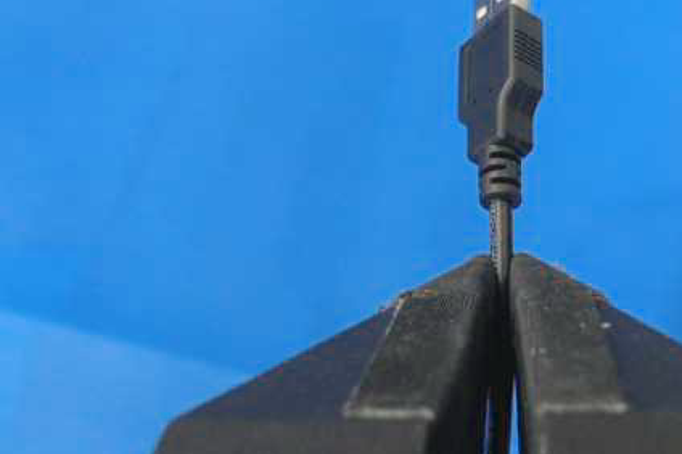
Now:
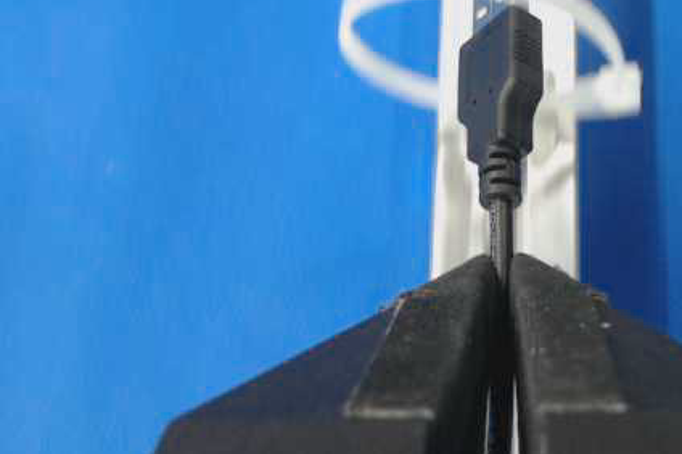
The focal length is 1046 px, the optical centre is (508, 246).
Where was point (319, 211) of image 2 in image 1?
[656, 136]
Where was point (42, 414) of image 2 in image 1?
[403, 270]
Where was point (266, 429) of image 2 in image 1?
on the gripper
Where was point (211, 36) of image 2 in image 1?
out of view
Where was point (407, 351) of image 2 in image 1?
on the gripper
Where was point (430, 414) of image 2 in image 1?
on the gripper
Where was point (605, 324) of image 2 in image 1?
on the gripper
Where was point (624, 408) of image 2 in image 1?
on the gripper
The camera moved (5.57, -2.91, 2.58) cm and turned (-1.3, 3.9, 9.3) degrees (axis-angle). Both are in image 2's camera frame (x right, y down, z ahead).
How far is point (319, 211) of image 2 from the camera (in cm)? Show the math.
Same point in image 1: (656, 136)
Lens distortion: small
Without the rotation = (656, 136) rotated by (1.3, -3.9, -9.3) degrees = (563, 96)
Parallax in x = 563 - 319 = 244 px
Pixels from centre = 563 - 508 = 55 px
Depth = (focal length × move right - pixels from centre × move ahead) / parallax = (1046 × 5.57 - 55 × 2.58) / 244 = (5826.22 - 141.9) / 244 = 5684.32 / 244 = 23.3 cm
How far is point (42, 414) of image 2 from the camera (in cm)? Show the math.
Same point in image 1: (403, 270)
Lens distortion: small
Without the rotation = (403, 270) rotated by (1.3, -3.9, -9.3) degrees = (334, 269)
Parallax in x = 334 - 42 = 292 px
Pixels from centre = 334 - 508 = -174 px
Depth = (focal length × move right - pixels from centre × move ahead) / parallax = (1046 × 5.57 - (-174) × 2.58) / 292 = (5826.22 - (-448.92)) / 292 = 6275.14 / 292 = 21.5 cm
